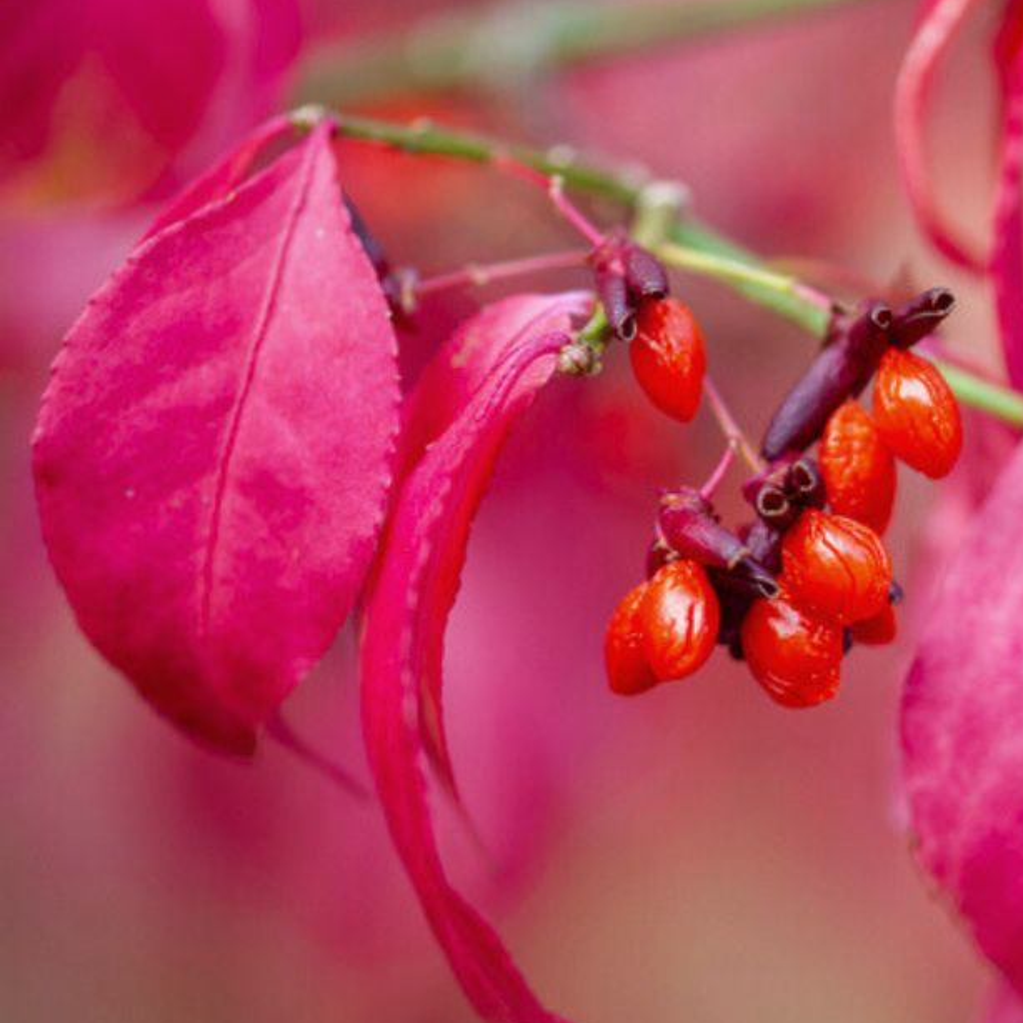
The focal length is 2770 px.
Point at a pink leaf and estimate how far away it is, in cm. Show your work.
Position in the image: (420, 627)
Edge pixels: (447, 347), (487, 1020)
Apparent size = √((487 − 447)² + (1020 − 347)²) = 674 px
Real size ≈ 3.6 cm
Depth = focal length × real size ÷ apparent size = 2770 × 3.6 ÷ 674 = 14.8 cm
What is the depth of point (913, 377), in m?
0.16
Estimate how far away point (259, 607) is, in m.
0.16
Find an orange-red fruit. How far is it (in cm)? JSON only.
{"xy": [857, 467], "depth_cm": 15.9}
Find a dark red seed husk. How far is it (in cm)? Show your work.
Position in the image: (828, 382)
Edge pixels: (767, 459), (888, 305)
Apparent size = √((888 − 767)² + (459 − 305)²) = 196 px
Real size ≈ 1.1 cm
Depth = focal length × real size ÷ apparent size = 2770 × 1.1 ÷ 196 = 15.5 cm
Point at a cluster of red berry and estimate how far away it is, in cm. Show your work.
Position in the image: (795, 520)
Edge pixels: (635, 693), (952, 297)
Apparent size = √((952 − 635)² + (693 − 297)²) = 507 px
Real size ≈ 2.9 cm
Depth = focal length × real size ÷ apparent size = 2770 × 2.9 ÷ 507 = 15.8 cm
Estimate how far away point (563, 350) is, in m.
0.15
